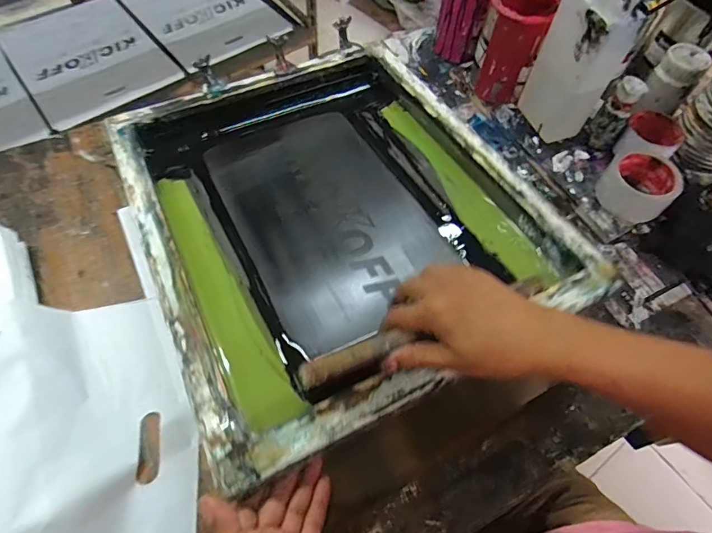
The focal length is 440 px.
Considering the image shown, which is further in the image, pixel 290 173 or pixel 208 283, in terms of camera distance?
pixel 290 173

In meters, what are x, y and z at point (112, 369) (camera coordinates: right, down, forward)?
(-0.278, 0.118, 0.508)

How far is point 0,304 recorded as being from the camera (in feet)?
1.665

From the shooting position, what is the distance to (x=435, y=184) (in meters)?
0.615

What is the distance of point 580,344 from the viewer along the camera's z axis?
32.9cm

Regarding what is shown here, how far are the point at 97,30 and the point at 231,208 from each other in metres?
1.246

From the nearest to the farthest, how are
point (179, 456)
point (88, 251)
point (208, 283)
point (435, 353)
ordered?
point (435, 353) < point (179, 456) < point (208, 283) < point (88, 251)

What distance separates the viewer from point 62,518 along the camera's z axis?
0.414 m

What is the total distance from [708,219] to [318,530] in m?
0.662

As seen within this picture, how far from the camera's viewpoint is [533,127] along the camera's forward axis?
0.693m

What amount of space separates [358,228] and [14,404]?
41.4 centimetres

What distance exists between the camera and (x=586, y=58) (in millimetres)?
561

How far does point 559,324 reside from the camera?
0.336 metres

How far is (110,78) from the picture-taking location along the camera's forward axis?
1.319m

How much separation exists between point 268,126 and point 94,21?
1156mm

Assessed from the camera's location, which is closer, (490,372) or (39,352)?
(490,372)

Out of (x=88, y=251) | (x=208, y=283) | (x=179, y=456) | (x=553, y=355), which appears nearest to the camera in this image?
(x=553, y=355)

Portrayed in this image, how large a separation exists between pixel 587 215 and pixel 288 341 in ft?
1.492

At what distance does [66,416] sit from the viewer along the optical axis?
1.525ft

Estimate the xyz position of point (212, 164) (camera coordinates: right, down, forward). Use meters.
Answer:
(-0.212, -0.151, 0.652)

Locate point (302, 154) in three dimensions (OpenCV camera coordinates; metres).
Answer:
(-0.080, -0.169, 0.662)

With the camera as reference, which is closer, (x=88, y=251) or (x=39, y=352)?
(x=39, y=352)

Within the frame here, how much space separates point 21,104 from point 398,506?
142.3 centimetres
